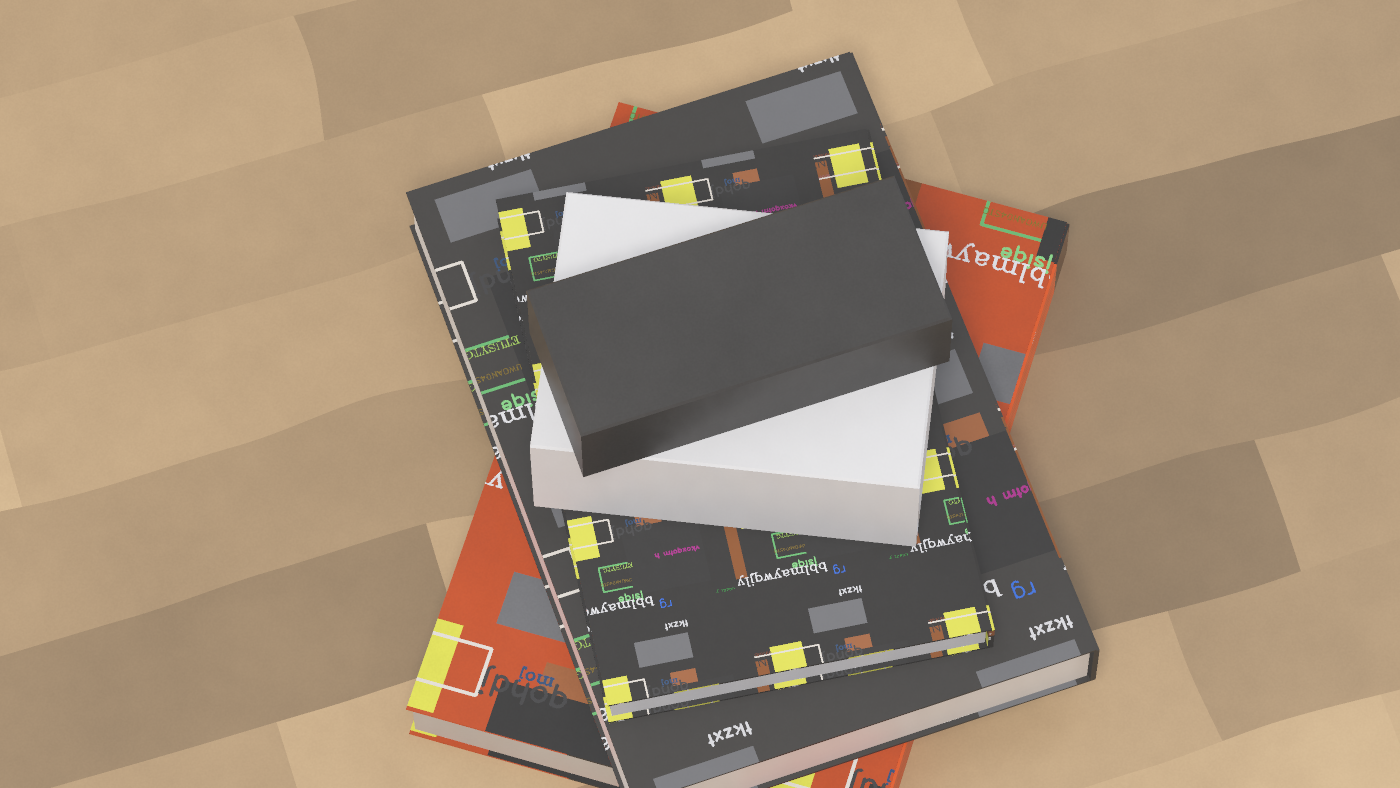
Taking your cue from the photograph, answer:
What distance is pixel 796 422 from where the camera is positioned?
82.16 inches

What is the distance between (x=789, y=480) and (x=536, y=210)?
15.7 centimetres

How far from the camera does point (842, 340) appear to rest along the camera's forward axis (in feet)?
6.77

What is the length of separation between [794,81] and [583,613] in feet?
0.71

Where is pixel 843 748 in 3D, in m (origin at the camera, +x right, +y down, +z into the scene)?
(0.049, 0.120, 2.128)

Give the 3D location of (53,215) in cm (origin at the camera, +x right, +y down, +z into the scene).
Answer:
(-23.2, -6.4, 225.1)

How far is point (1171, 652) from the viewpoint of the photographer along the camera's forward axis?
2.18 metres

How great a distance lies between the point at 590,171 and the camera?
7.220 feet

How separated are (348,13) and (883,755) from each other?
35.7 cm

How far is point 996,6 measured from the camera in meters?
2.29

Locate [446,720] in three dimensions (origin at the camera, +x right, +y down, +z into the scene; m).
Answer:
(-0.087, 0.112, 2.142)

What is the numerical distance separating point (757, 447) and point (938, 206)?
0.581 feet

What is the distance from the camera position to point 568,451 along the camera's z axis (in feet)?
6.84

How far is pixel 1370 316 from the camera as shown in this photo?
223.1cm

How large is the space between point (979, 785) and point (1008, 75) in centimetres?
27.7

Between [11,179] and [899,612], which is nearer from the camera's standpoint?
[899,612]

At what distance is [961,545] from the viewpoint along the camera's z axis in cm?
212.1

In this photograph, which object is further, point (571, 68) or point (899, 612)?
point (571, 68)

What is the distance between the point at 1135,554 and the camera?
219.2 cm

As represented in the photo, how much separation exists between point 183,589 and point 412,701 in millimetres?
100
